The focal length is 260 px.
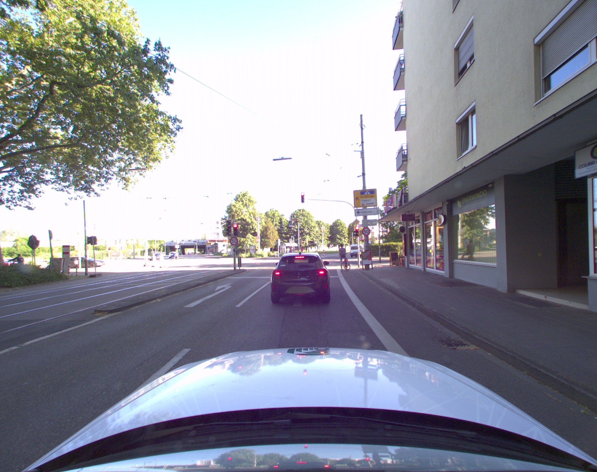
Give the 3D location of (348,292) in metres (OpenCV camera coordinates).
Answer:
(1.76, 1.94, 8.85)

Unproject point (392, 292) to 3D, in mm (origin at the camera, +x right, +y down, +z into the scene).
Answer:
(3162, 1888, 8509)

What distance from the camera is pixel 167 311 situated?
6.62m

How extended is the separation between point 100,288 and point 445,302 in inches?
524

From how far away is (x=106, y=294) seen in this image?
9437 millimetres

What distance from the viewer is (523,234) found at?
22.4ft

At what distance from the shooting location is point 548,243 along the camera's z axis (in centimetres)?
675

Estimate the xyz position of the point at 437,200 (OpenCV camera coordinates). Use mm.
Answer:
(5807, -1438, 10702)

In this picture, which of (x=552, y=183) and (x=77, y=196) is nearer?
(x=552, y=183)

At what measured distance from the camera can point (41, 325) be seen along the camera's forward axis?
5378 mm

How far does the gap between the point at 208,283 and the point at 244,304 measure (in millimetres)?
5549

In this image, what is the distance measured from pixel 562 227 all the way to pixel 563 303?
2808mm

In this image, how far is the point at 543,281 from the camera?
265 inches

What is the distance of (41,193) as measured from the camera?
19692mm

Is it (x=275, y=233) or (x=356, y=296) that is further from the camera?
(x=275, y=233)

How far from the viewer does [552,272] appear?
6711mm

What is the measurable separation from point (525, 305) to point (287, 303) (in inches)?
217

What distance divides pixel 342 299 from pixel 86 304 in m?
7.51

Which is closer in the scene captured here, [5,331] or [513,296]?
[5,331]

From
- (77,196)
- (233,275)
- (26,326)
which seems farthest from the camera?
(77,196)

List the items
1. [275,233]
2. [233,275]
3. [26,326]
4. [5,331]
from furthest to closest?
[275,233]
[233,275]
[26,326]
[5,331]

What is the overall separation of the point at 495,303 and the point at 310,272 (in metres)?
4.43

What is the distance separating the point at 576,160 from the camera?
4893 millimetres
